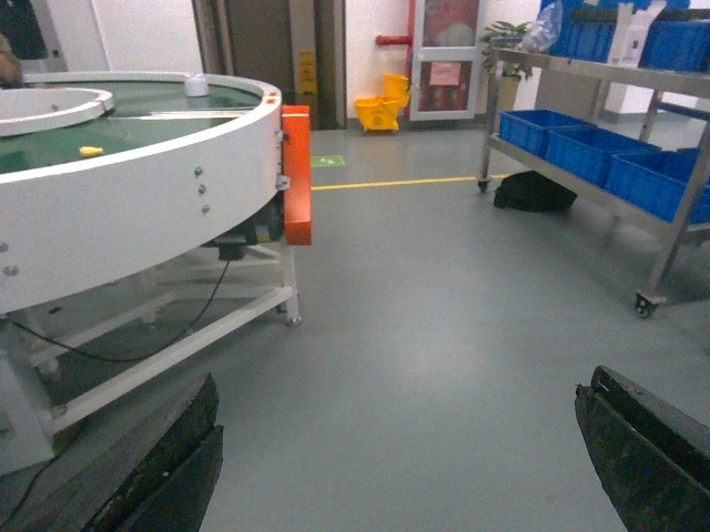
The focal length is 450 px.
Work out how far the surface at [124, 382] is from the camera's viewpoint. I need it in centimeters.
around 125 cm
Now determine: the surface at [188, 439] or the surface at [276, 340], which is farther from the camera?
the surface at [276, 340]
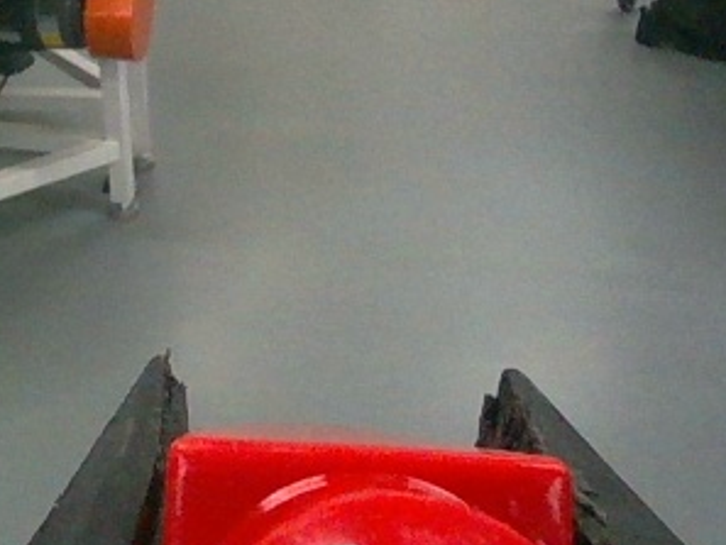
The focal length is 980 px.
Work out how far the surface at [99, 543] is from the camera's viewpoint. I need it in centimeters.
around 7 cm
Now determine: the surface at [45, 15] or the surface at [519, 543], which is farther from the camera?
the surface at [45, 15]
